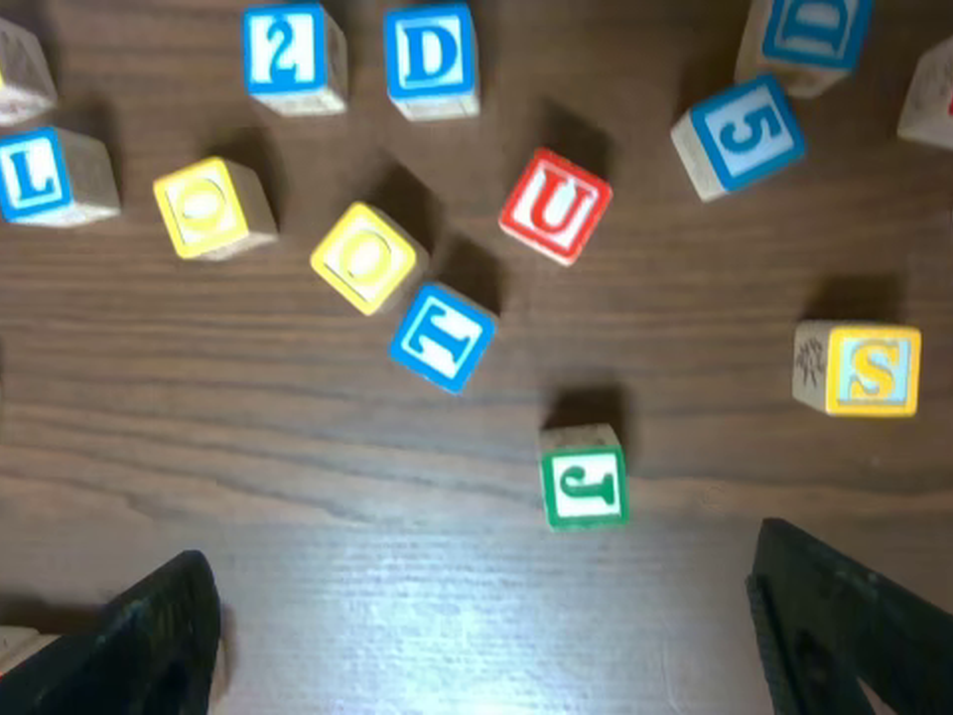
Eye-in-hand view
Operator: With zero at the image's left edge, would a horizontal ruler reading at the yellow cube at pixel [213, 201] exceed one at the green-faced cube at pixel [582, 455]?
Robot: No.
Operator: Suppose the gripper picks items starting from the bottom of the frame and working up. Which of the green-faced cube at pixel [582, 455] or the red-faced cube at pixel [560, 197] does it pick second?
Robot: The red-faced cube.
Operator: Which side of the yellow cube at pixel [213, 201], right or left from the camera's view, is farther from the red-faced cube at pixel [560, 197] for a hand to reach in?
Robot: Left.
